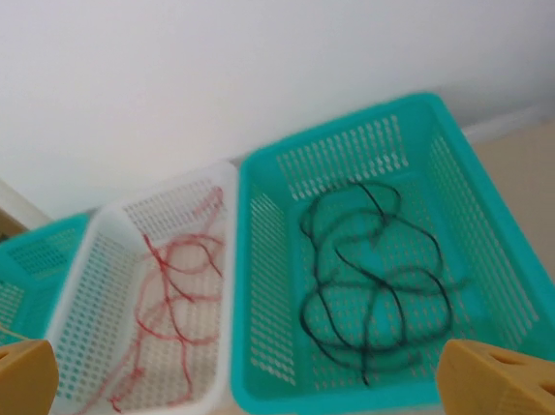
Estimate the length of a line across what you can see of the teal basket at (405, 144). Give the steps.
True span ≈ 26.3 cm
Edges: (235, 317), (511, 215)
Apparent span = √((511 − 235)² + (317 − 215)²) = 294 px
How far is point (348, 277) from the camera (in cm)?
46.8
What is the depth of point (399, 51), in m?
0.494
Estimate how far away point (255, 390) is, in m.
0.342
